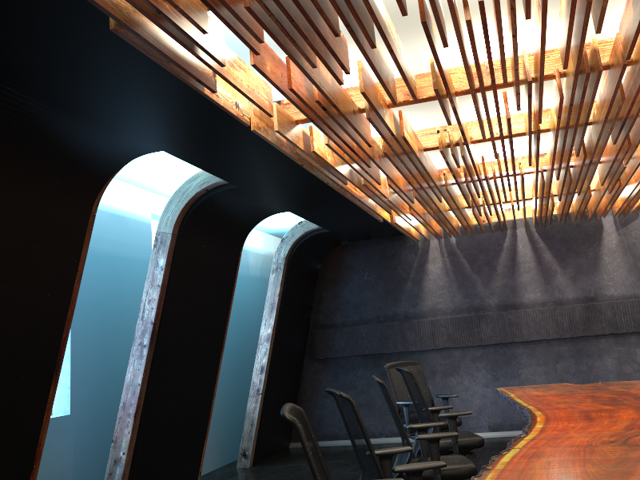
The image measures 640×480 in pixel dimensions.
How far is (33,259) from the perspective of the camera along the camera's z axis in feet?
16.2

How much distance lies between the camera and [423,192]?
7584 mm

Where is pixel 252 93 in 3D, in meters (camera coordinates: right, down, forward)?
(-0.40, -0.86, 4.08)

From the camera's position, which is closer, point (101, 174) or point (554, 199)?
point (101, 174)

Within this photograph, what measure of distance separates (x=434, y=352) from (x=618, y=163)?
194 inches

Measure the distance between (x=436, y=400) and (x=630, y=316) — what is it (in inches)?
119

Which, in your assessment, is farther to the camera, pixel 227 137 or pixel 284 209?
pixel 284 209

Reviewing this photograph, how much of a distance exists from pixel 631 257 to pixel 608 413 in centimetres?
551

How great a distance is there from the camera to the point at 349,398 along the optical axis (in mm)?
4006

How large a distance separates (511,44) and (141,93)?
2171 mm

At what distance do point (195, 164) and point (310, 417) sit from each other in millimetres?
6451

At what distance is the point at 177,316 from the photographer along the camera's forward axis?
7.11 metres

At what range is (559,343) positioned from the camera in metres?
10.4

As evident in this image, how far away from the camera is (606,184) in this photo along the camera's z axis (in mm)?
7791

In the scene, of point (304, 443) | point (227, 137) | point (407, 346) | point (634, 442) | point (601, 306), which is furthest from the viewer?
point (407, 346)

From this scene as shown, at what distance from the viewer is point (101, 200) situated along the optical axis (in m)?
7.80

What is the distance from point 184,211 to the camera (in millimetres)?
6847

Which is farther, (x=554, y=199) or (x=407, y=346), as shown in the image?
(x=554, y=199)

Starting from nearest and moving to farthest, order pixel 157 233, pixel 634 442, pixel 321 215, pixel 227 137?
pixel 634 442 < pixel 227 137 < pixel 157 233 < pixel 321 215

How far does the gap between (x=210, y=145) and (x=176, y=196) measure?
162 cm

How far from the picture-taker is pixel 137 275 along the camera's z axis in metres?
8.37

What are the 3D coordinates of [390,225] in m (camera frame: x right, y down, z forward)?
(0.99, -0.21, 9.95)

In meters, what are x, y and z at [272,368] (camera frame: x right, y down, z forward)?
(-0.66, 1.77, 10.03)
